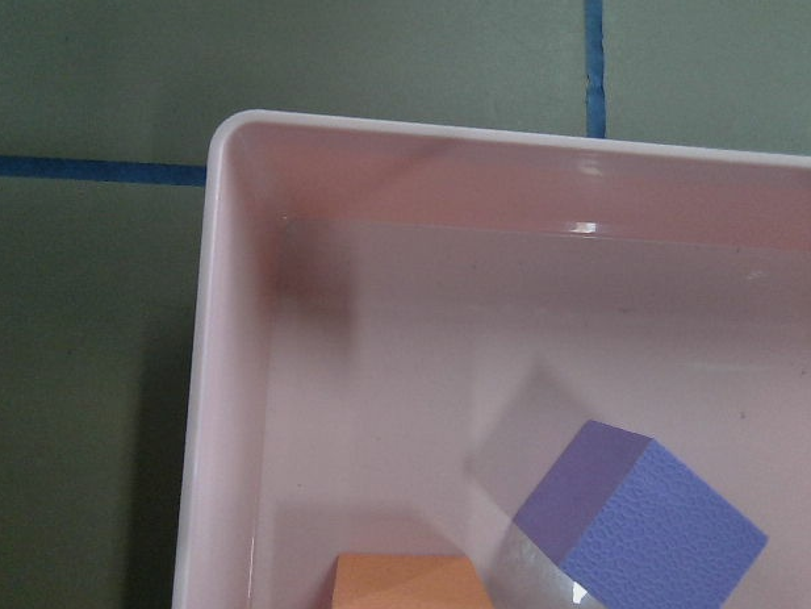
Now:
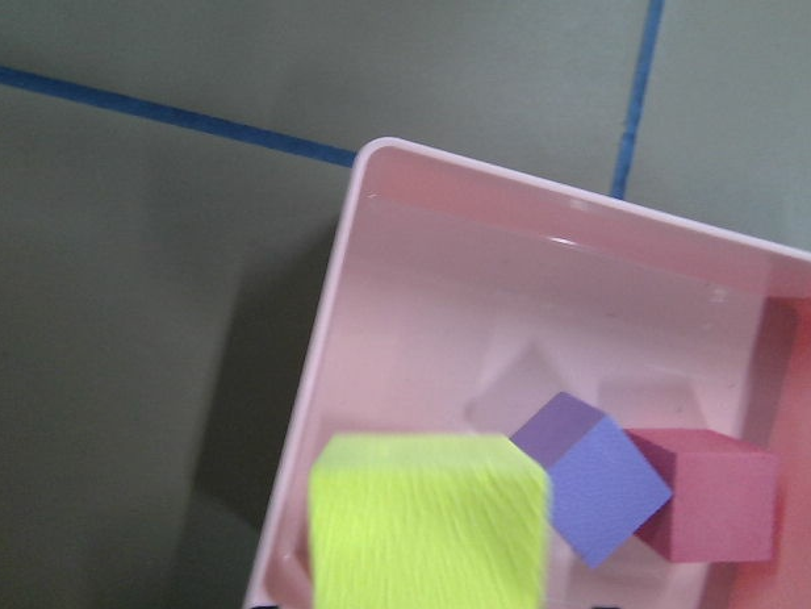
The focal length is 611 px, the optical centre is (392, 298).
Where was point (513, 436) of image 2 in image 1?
[535, 489]
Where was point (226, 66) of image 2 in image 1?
[90, 99]
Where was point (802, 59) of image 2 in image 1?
out of view
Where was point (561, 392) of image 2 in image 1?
[589, 421]
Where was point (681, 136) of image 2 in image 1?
[659, 78]
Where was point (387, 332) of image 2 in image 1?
[340, 383]
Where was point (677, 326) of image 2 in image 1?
[713, 308]
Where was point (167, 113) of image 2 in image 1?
[25, 166]
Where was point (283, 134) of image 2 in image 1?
[170, 165]
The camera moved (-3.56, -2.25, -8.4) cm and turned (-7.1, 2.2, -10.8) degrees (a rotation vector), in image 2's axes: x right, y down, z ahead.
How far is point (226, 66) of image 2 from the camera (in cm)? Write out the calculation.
Same point in image 1: (90, 99)
Lens distortion: small
With the camera's turn undone = (90, 99) rotated by (7.1, -2.2, 10.8) degrees = (96, -54)
Shift in x = 96 - 226 = -130 px
Pixels from centre = 96 - 392 = -296 px
Depth = (focal length * move right - pixels from centre * move ahead) / shift = (611 * (-3.56) - (-296) * (-8.4)) / (-130) = (-2175.16 - 2486.4) / (-130) = -4661.56 / (-130) = 35.9 cm
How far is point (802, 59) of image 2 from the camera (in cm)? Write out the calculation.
Same point in image 1: out of view, so can't triangulate
Depth ~ 40.4 cm
